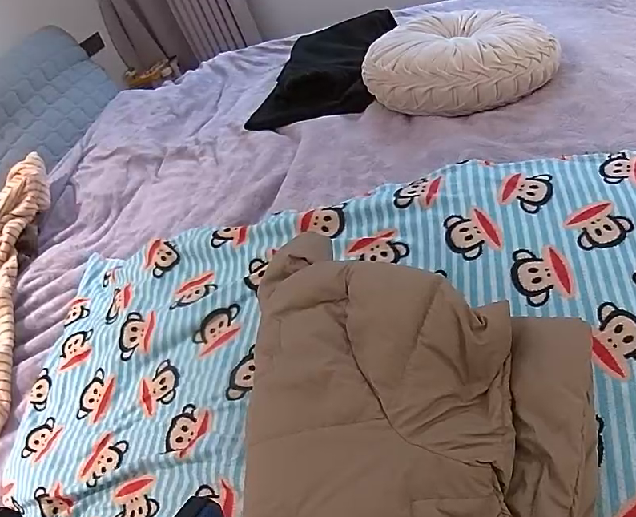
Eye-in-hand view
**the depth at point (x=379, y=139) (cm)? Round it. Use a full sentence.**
The camera sees point (x=379, y=139) at a depth of 85 cm.

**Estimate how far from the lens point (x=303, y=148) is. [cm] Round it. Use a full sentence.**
The camera sees point (x=303, y=148) at a depth of 92 cm.

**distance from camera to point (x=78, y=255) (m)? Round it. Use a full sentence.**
The distance from the camera to point (x=78, y=255) is 0.99 m.

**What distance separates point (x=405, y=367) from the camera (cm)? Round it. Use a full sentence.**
The distance between the lens and point (x=405, y=367) is 37 cm.

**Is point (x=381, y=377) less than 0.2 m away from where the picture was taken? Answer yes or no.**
No

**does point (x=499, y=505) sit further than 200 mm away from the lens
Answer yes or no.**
Yes

